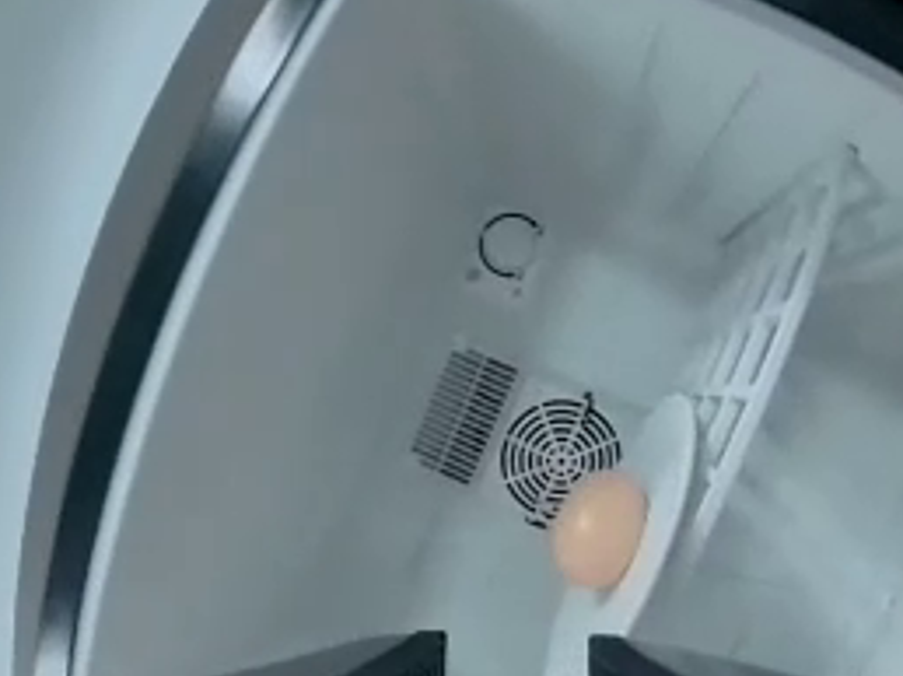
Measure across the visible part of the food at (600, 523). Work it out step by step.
True span ≈ 5.7 cm
Edges: (575, 588), (622, 471)
Apparent span = √((622 - 575)² + (588 - 471)²) = 126 px
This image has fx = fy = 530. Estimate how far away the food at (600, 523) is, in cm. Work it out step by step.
Distance from the camera = focal length × true span / apparent span = 530 × 5.7 / 126 = 24.0 cm
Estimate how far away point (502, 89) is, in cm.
24.5
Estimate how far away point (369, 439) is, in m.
0.348
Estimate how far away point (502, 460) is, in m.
0.351
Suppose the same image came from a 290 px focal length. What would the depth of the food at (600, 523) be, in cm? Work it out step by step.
Distance from the camera = focal length × true span / apparent span = 290 × 5.7 / 126 = 13.1 cm
